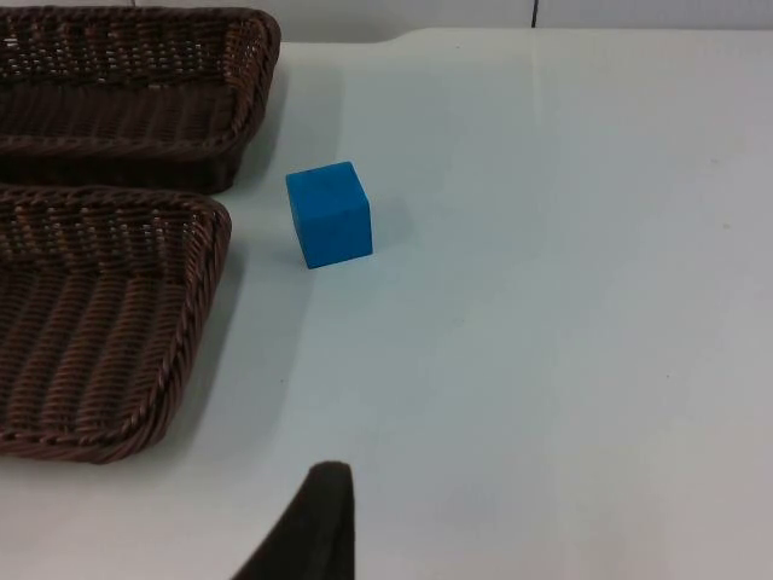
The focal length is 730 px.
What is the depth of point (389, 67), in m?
0.684
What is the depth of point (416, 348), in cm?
47.6
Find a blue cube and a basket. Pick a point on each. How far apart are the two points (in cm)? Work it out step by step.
Blue cube: at (329, 202), depth ≈ 49.6 cm
Basket: at (111, 271), depth ≈ 51.0 cm
Difference across the image ≈ 15.7 cm
Depth difference = 51.0 − 49.6 = 1.4 cm
Straight-line distance = √(difference across the image² + depth difference²) = √(15.7² + 1.4²) = 15.8 cm
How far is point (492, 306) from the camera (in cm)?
49.6
